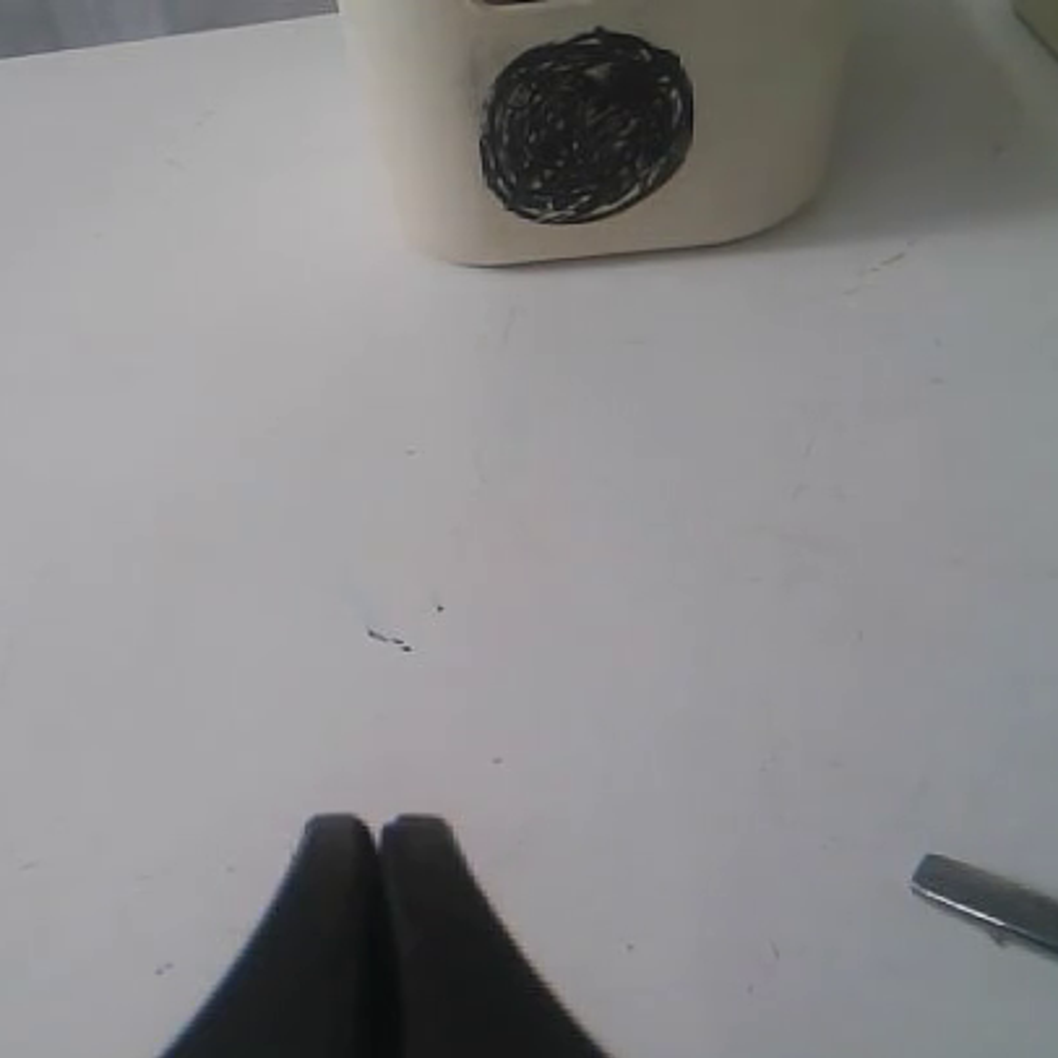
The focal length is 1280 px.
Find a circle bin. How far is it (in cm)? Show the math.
Location: (585, 131)
Edge pixels: (376, 132), (829, 132)
Size in the image = 829 − 376 = 453 px
Actual size ≈ 12.9 cm
Distance = focal length × actual size ÷ size in the image = 1280 × 12.9 ÷ 453 = 36.5 cm
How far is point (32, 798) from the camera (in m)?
0.276
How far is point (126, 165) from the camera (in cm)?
54.5
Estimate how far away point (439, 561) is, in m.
0.314
